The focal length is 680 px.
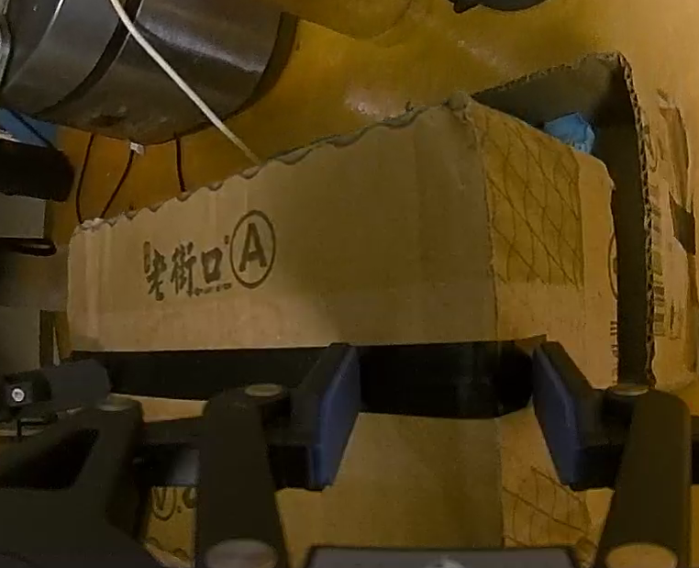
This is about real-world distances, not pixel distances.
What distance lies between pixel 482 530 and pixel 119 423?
0.075 meters

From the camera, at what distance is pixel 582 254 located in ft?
0.527

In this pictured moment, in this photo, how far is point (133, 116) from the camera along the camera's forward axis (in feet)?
1.512

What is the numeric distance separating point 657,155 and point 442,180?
14.5cm

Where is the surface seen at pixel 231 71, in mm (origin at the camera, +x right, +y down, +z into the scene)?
(-80, -138, 432)

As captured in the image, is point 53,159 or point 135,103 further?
point 53,159

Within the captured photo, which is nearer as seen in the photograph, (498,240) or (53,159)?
(498,240)

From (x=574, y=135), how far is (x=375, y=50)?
180 mm

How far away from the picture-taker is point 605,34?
0.314 metres

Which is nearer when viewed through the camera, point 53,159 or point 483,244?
point 483,244

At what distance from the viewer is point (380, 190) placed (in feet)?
0.474

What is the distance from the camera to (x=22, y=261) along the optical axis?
64.5 cm

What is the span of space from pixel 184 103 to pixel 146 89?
0.033 meters

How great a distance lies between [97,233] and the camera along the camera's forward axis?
0.824 ft

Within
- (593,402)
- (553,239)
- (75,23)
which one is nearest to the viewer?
(593,402)

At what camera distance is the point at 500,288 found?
128 millimetres

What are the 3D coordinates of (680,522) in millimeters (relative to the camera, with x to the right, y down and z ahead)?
(32, 25, 60)

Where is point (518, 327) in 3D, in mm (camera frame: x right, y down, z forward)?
(33, 9, 132)

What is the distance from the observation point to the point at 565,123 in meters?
0.297

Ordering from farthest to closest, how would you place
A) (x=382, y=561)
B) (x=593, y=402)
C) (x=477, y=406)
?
(x=477, y=406)
(x=593, y=402)
(x=382, y=561)

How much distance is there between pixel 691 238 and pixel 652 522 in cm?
24.6

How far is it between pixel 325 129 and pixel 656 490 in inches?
16.27

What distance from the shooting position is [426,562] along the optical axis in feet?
0.192
